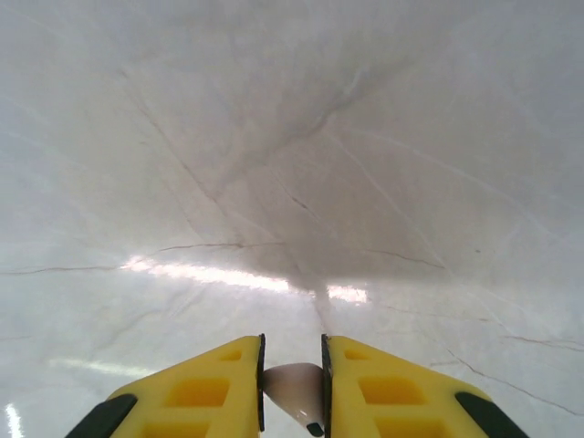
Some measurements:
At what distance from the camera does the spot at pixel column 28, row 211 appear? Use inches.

4.5

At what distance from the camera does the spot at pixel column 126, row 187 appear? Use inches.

4.2

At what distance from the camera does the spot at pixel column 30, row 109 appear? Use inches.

4.0

